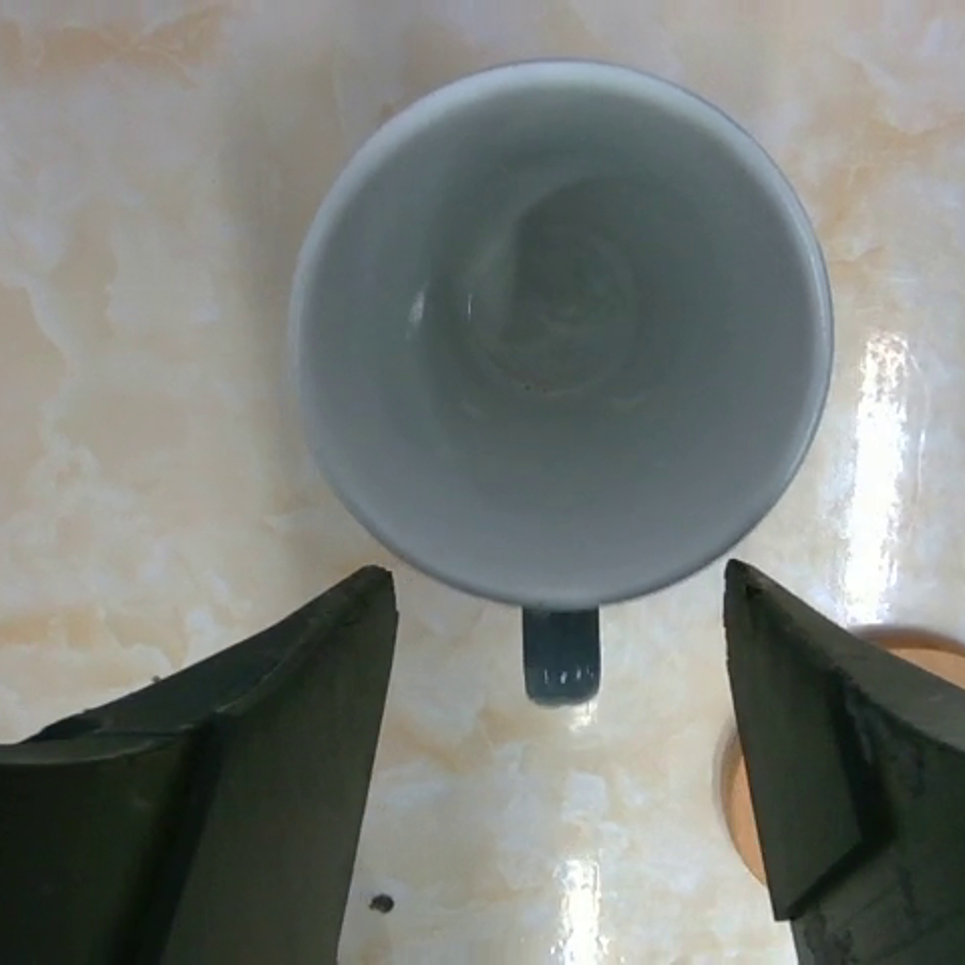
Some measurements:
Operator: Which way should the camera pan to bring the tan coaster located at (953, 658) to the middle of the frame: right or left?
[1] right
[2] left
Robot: [1] right
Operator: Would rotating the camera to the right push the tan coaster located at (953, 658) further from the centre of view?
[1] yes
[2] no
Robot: [2] no
